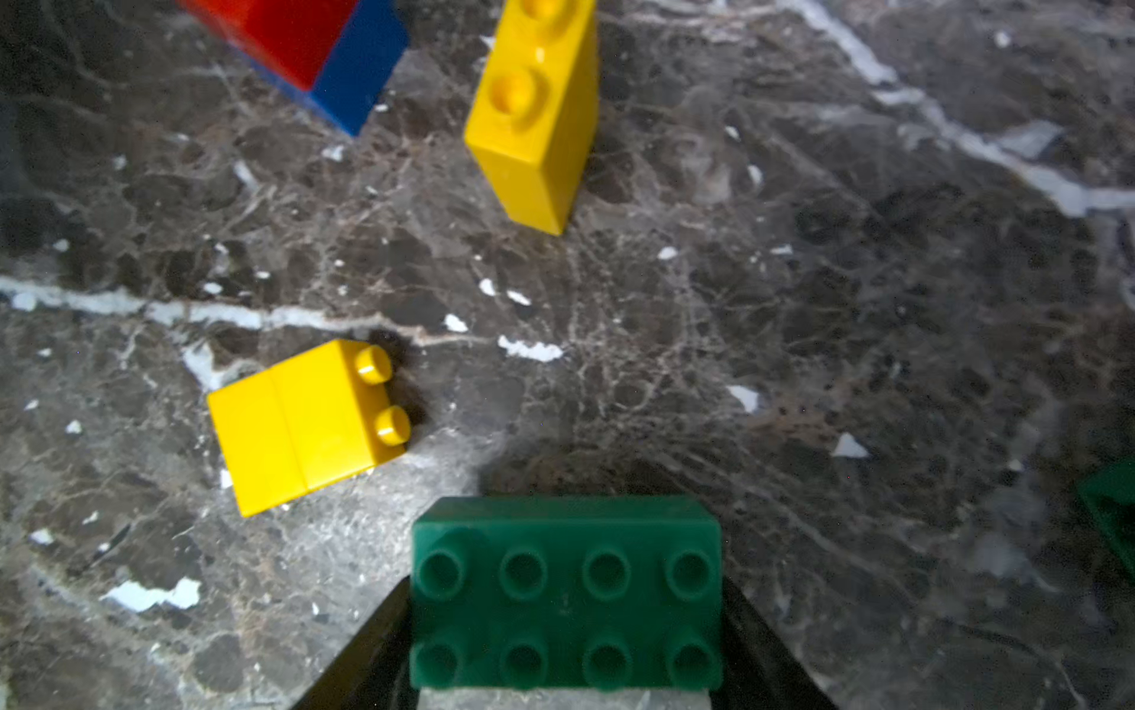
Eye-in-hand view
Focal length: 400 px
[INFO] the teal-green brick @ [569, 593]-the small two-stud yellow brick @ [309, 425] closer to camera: teal-green brick
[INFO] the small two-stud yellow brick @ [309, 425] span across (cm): 4
